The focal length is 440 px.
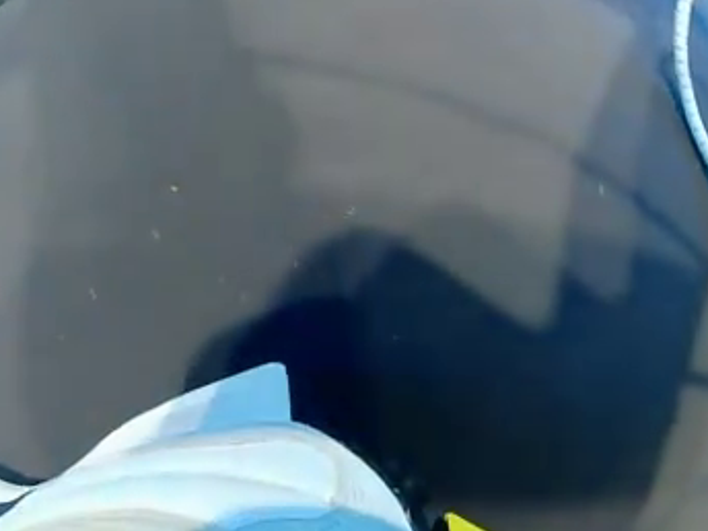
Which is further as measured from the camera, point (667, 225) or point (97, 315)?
point (667, 225)

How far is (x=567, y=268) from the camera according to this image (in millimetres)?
170

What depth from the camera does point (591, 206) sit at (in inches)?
7.11

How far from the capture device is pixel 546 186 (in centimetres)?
18.2

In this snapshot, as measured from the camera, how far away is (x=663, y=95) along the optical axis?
212mm

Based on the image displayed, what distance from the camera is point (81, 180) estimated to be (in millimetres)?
173

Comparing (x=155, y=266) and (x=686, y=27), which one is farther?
(x=686, y=27)

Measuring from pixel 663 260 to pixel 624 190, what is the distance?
1.58 inches

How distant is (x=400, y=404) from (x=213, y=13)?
0.22 meters

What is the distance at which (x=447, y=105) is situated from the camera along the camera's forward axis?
191mm

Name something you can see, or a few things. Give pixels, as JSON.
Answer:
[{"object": "shoe", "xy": [202, 488]}]

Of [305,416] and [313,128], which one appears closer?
[305,416]

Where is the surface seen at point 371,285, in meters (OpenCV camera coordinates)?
(0.007, 0.007, 0.164)

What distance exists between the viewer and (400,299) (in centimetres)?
16.2

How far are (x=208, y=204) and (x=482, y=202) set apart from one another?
0.11m

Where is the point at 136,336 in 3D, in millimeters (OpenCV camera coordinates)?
(-85, 24, 154)

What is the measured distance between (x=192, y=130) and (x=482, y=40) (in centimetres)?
15.2

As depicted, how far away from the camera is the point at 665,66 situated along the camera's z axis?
0.22 m
